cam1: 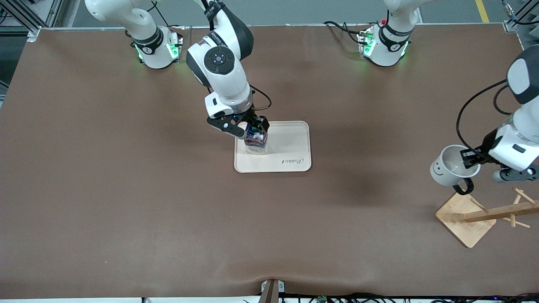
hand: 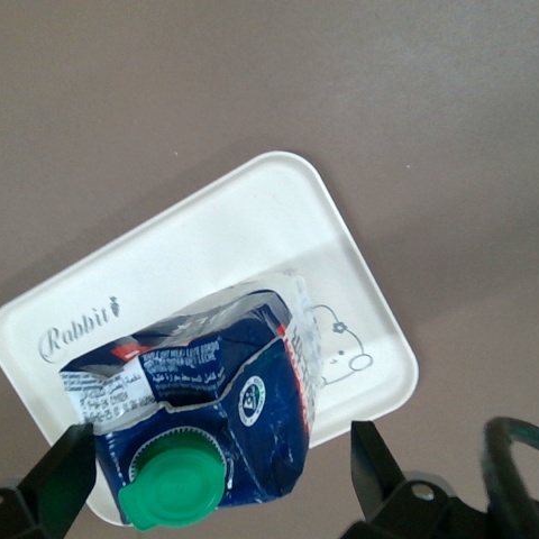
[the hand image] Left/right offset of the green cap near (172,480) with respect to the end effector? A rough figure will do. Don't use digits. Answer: Fourteen millimetres to the left.
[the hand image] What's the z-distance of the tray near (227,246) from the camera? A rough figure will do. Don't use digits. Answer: Three hundred thirty-two millimetres.
